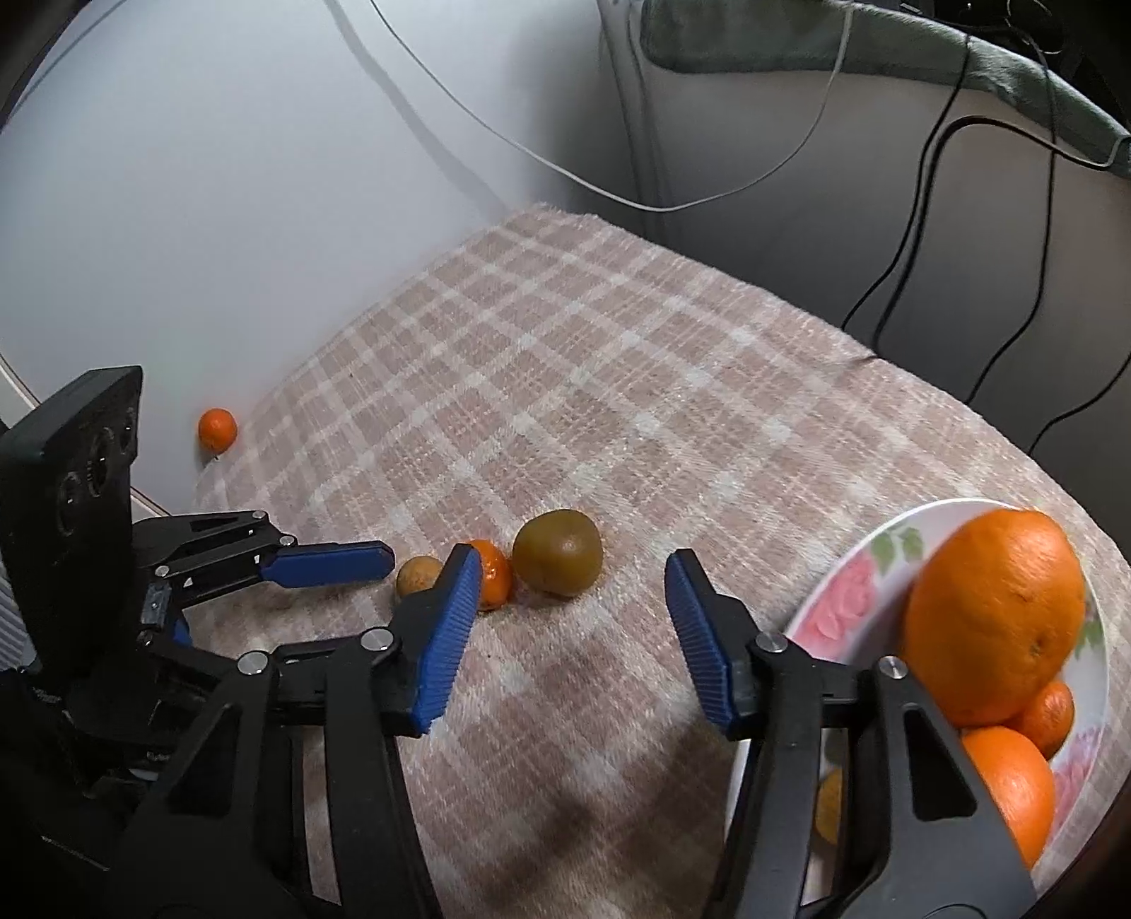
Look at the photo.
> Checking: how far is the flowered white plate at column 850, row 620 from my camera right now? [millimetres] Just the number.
112
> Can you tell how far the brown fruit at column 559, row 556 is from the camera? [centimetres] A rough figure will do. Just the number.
15
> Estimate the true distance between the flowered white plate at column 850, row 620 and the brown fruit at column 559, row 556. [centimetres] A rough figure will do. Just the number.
10
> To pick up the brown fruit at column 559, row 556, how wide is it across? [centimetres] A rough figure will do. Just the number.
3
